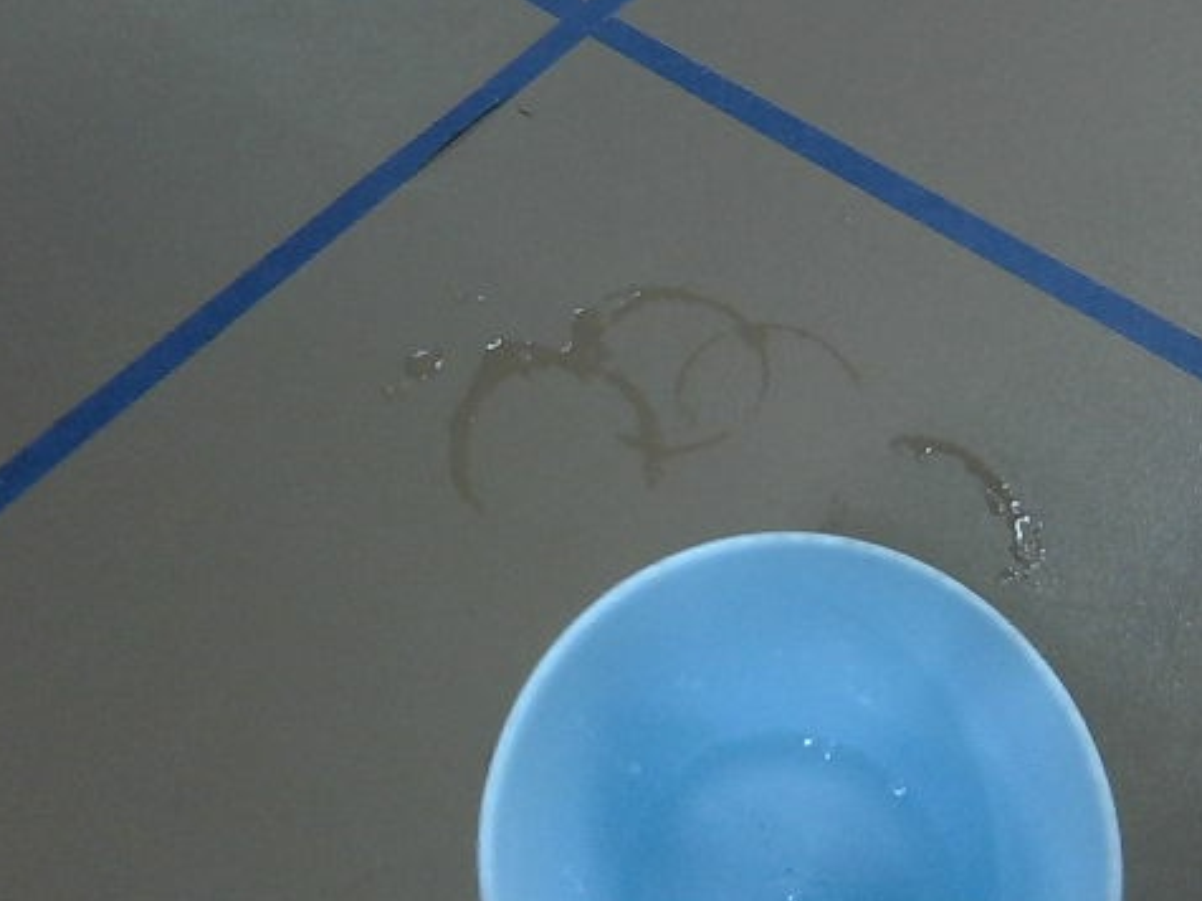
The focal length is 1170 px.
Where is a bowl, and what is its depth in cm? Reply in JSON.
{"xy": [798, 798], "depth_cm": 21.8}
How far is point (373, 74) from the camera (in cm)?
32.9
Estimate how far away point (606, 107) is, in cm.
32.0
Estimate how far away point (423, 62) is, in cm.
33.1
